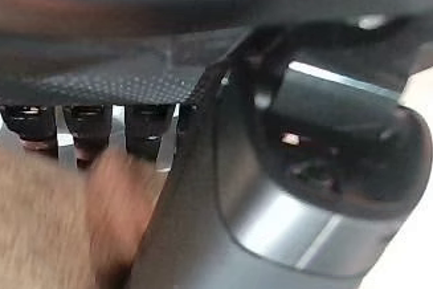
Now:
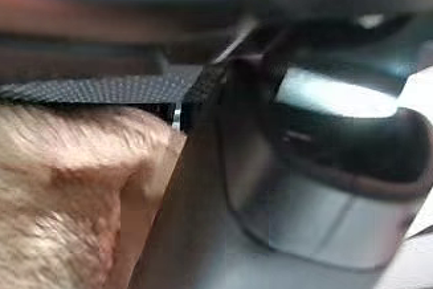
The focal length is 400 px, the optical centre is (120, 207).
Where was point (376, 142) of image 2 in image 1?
on the gripper
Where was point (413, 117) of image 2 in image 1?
on the gripper
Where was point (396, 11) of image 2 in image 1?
on the gripper
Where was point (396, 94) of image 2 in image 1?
on the gripper
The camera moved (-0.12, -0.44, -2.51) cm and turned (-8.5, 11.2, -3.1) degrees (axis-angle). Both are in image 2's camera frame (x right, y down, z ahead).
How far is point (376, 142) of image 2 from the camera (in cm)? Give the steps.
In image 1: it moves with the camera, so can't triangulate
Estimated depth ~ 6.1 cm
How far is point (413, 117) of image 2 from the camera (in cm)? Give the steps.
In image 1: it moves with the camera, so can't triangulate
Estimated depth ~ 6.5 cm
